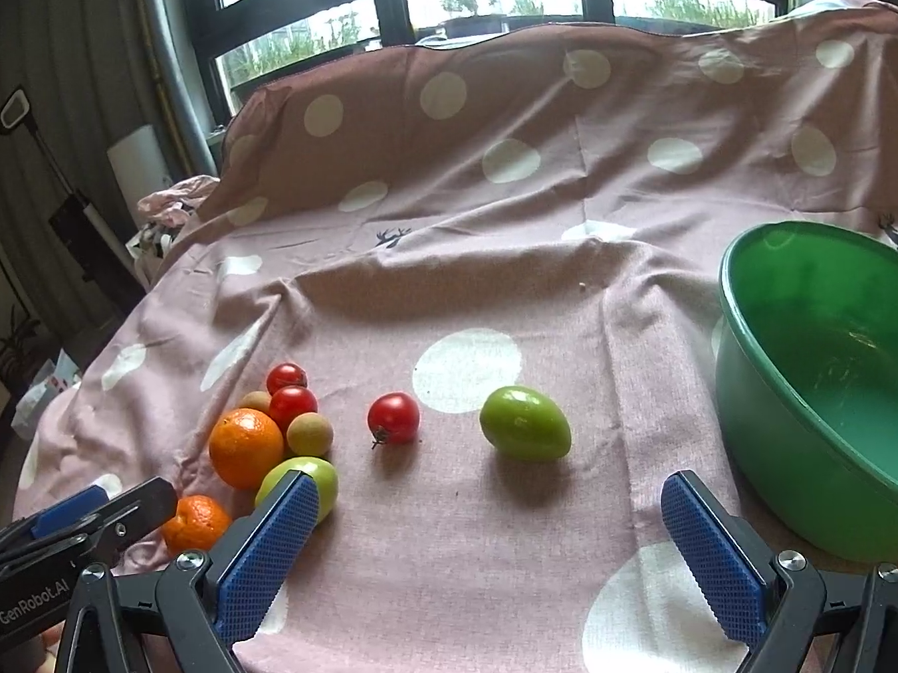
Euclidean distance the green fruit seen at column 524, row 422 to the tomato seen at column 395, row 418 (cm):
6.8
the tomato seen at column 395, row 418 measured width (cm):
2.8
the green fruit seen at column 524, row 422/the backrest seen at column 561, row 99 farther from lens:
backrest
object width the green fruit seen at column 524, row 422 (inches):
1.8
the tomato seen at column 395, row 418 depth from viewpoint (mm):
205
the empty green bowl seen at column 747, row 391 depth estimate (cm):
13.4
